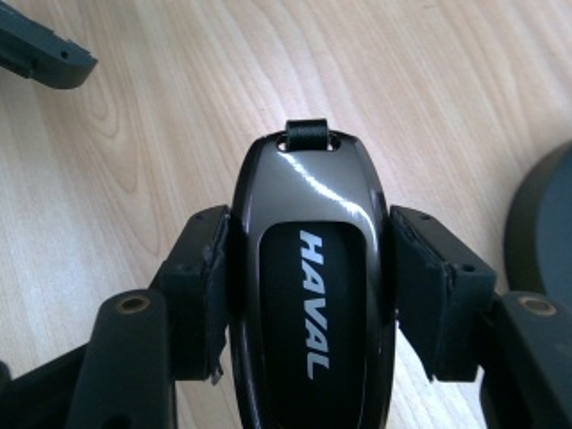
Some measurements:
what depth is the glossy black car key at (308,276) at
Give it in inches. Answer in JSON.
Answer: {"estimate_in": 3.4}
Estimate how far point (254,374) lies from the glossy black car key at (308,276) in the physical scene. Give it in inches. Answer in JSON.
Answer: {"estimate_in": 1.0}
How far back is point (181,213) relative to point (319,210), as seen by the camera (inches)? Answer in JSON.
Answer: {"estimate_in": 5.1}
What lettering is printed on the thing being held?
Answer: The word HAVAL in silvery-white letters
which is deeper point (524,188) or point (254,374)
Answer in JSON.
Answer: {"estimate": "point (524,188)"}
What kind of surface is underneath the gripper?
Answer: A light surface with a wood-grain look is underneath the gripper.
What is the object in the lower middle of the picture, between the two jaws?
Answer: It is a glossy dark car key fob.
